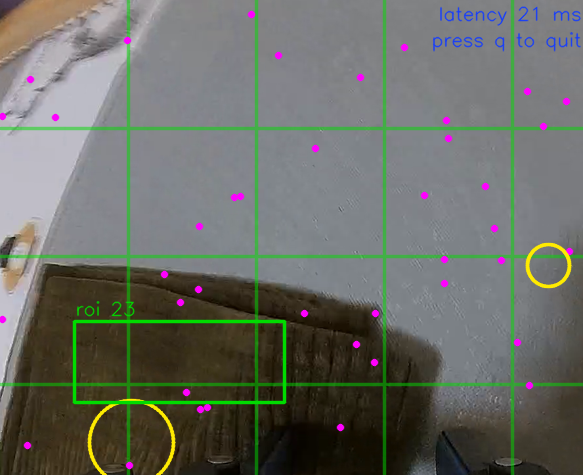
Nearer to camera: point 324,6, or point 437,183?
point 437,183

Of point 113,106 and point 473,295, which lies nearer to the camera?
point 473,295

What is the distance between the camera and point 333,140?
251 millimeters

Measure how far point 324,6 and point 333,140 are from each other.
125 millimeters

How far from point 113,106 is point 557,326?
369 millimeters

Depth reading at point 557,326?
159 millimeters

